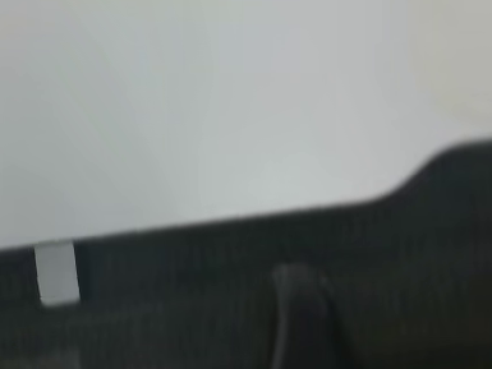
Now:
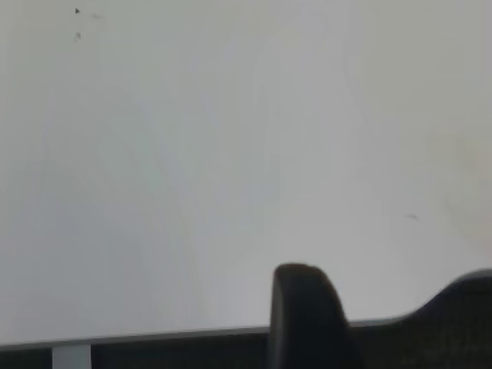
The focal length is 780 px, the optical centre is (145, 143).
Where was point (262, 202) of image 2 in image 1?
[234, 88]
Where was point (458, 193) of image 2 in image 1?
[437, 64]
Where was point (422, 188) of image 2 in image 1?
[400, 61]
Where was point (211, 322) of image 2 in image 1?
[187, 216]
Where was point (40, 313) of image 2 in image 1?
[11, 219]
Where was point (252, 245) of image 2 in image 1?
[225, 135]
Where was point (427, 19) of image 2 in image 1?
out of view
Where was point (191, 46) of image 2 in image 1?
out of view
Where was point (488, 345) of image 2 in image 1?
[456, 176]
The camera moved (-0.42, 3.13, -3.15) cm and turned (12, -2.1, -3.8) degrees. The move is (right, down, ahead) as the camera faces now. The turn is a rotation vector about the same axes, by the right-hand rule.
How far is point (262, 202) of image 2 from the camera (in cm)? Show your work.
Match in image 1: (234, 88)
Lens distortion: small
Corrected for the turn = (234, 88) rotated by (-12, 2.1, 3.8) degrees = (262, 259)
Shift in y = 259 − 202 = 57 px
Pixels from centre = 259 − 143 = 116 px
Depth = (focal length × move down − pixels from centre × move ahead) / shift = (780 × 3.13 − 116 × (-3.15)) / 57 = (2441.4 − (-365.4)) / 57 = 2806.8 / 57 = 49.2 cm
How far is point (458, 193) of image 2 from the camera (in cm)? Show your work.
Match in image 1: (437, 64)
Lens distortion: small
Corrected for the turn = (437, 64) rotated by (-12, 2.1, 3.8) degrees = (470, 249)
Shift in y = 249 − 193 = 56 px
Pixels from centre = 249 − 143 = 106 px
Depth = (focal length × move down − pixels from centre × move ahead) / shift = (780 × 3.13 − 106 × (-3.15)) / 56 = (2441.4 − (-333.9)) / 56 = 2775.3 / 56 = 49.6 cm
